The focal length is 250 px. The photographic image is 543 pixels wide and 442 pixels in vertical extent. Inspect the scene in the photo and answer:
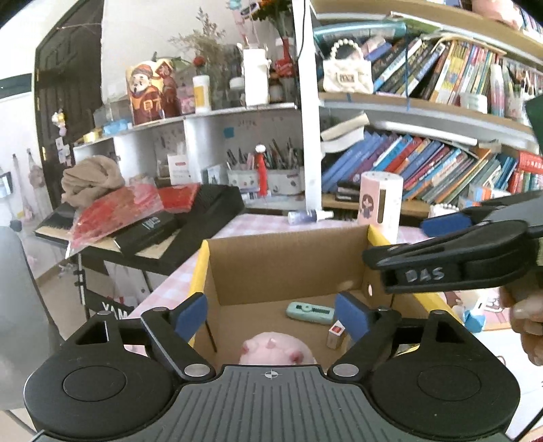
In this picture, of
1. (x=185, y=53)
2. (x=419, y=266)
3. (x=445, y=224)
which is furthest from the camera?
(x=185, y=53)

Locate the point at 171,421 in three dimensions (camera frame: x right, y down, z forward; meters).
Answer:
(-0.022, 0.040, 0.040)

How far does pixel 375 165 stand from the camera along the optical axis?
0.651 m

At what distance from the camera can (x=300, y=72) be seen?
0.525 m

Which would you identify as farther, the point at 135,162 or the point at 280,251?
the point at 135,162

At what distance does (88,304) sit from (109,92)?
3.740 feet

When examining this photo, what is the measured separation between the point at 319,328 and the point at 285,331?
0.048m

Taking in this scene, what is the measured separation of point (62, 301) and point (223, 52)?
201.7 cm

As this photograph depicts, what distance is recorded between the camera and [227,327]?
13.58 inches

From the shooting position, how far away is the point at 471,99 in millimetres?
425

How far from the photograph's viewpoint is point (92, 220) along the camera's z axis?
0.670 m

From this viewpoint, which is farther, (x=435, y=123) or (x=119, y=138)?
(x=119, y=138)

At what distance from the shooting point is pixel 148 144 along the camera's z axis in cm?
103.9

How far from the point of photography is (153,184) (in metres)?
0.806

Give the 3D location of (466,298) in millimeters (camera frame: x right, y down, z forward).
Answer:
(317, 104, 316)

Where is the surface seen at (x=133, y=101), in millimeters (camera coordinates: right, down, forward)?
(-496, -473, 711)

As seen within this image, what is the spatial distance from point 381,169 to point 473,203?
0.292 metres

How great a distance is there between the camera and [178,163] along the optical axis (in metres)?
0.854

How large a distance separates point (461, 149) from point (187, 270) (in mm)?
781

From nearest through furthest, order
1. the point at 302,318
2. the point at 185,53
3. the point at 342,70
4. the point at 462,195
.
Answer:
1. the point at 302,318
2. the point at 342,70
3. the point at 462,195
4. the point at 185,53

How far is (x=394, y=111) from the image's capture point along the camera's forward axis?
61.1cm

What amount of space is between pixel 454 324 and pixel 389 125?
624mm

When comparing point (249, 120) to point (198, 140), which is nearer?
point (198, 140)
